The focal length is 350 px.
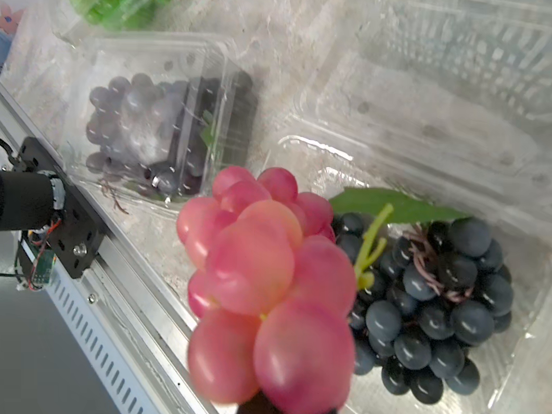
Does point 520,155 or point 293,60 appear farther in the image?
point 293,60

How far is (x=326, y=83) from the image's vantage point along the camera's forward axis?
287 mm

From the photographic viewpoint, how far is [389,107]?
26.1 cm

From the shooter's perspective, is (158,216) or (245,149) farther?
(158,216)

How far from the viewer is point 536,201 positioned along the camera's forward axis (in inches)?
8.47

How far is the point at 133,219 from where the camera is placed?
40.2cm

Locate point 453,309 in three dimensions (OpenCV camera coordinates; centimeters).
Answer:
(9.9, 5.2, 19.5)

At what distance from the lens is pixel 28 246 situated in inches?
18.32

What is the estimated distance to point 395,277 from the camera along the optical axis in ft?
0.71

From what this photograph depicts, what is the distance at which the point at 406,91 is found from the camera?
0.834 ft

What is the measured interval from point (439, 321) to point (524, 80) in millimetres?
157

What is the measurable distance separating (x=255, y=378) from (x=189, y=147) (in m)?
0.21

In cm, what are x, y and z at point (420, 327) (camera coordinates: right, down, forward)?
(8.4, 6.4, 20.5)

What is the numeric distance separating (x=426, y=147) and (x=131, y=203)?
31.4 cm

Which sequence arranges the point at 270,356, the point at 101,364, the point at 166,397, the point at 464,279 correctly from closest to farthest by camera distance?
the point at 270,356, the point at 464,279, the point at 166,397, the point at 101,364

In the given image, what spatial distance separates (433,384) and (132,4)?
0.41 meters

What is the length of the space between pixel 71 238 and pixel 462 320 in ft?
1.37

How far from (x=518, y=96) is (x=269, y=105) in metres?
0.20

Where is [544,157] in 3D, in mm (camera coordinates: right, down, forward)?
(173, -30, 212)

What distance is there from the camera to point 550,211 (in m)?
0.21

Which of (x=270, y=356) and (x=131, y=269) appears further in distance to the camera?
(x=131, y=269)

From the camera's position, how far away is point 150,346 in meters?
0.38

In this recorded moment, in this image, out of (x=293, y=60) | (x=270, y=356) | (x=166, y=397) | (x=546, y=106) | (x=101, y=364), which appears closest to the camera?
(x=270, y=356)
